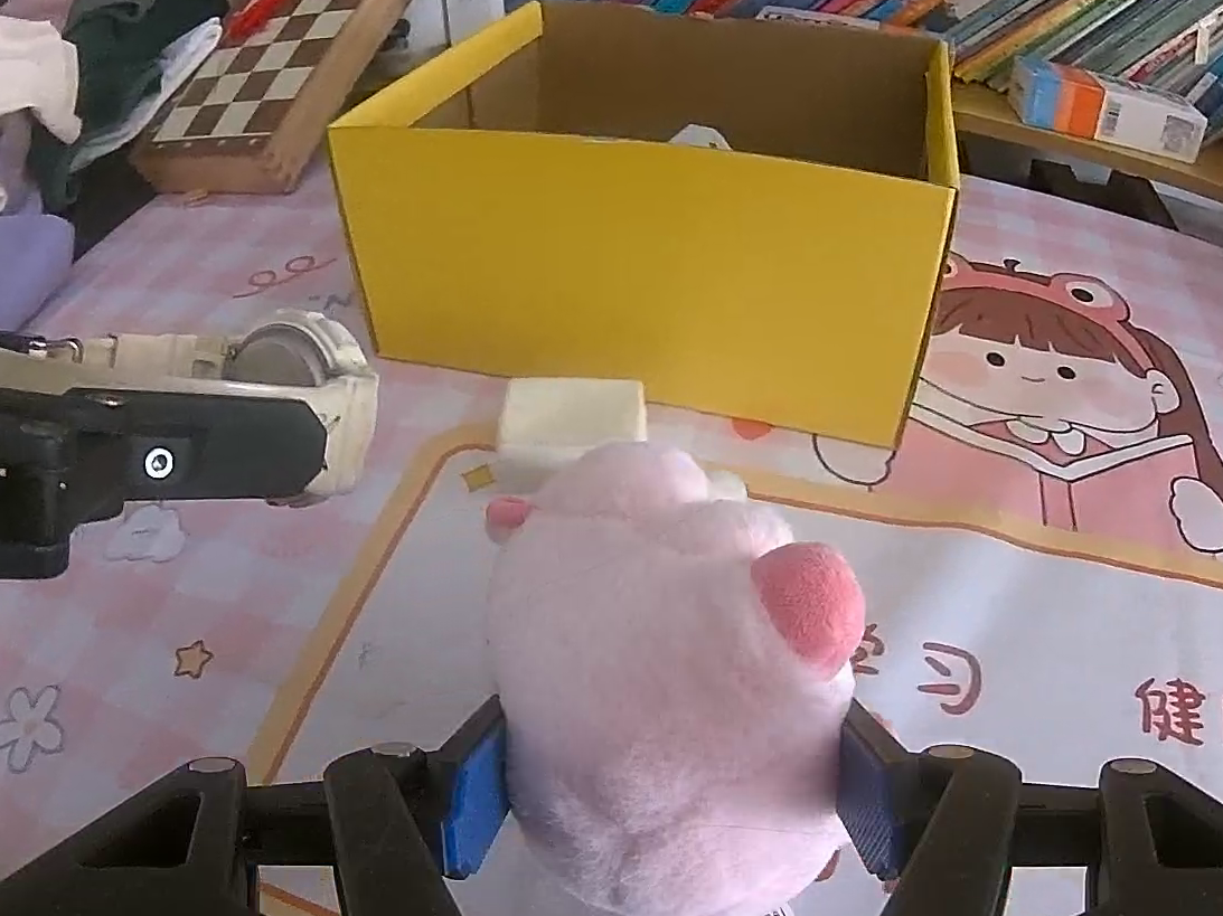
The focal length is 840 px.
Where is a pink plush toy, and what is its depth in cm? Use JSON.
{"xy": [674, 647], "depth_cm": 11.5}
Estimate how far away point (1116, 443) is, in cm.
33.9
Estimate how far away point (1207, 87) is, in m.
0.48
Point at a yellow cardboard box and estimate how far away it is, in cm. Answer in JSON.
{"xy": [525, 217], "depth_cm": 29.4}
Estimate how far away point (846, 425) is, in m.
0.33
